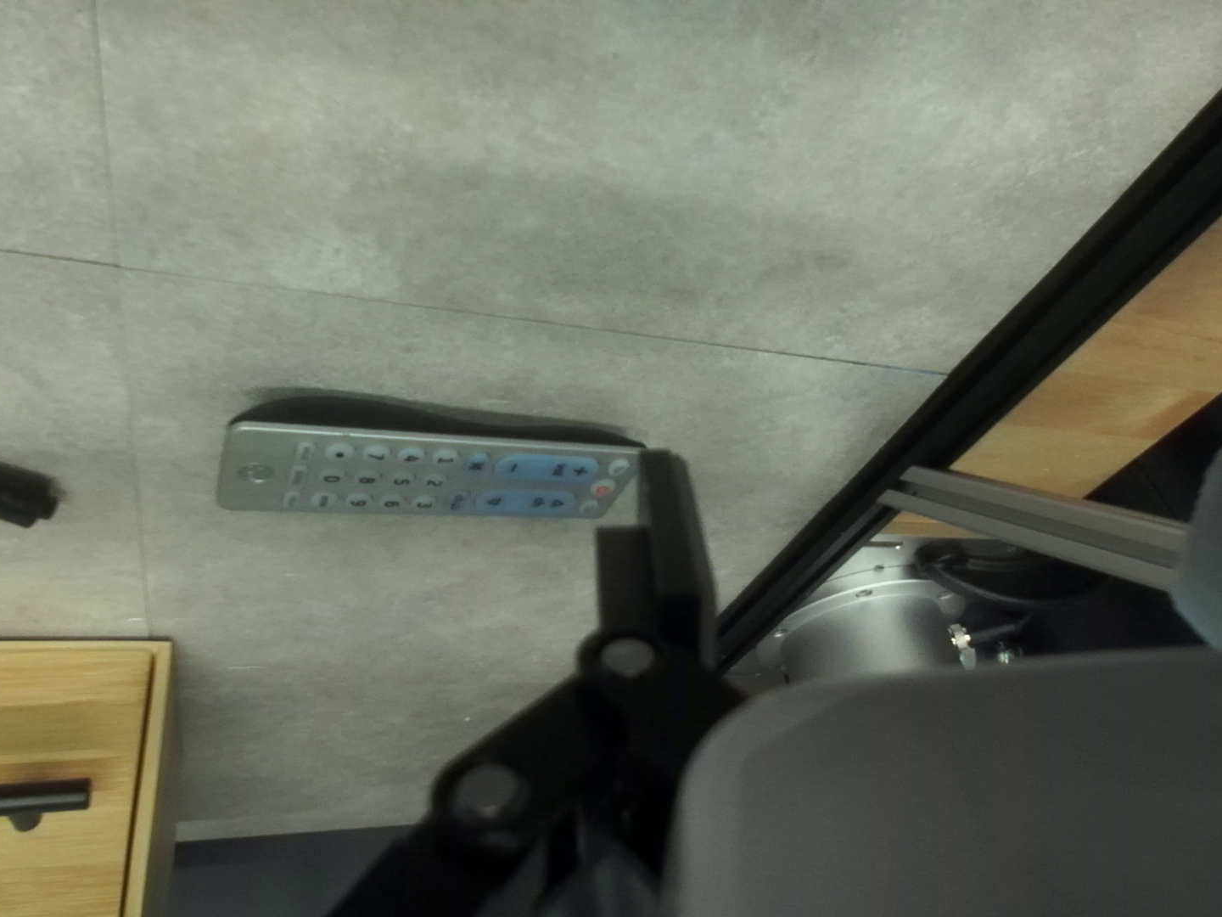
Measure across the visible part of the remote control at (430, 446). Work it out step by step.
Actual size ≈ 4.0 cm
Edges: (428, 515), (432, 409)
Apparent size = sqrt((432 - 428)^2 + (515 - 409)^2) = 106 px
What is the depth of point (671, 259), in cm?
29.3
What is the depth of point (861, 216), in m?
0.290
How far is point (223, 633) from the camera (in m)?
0.453
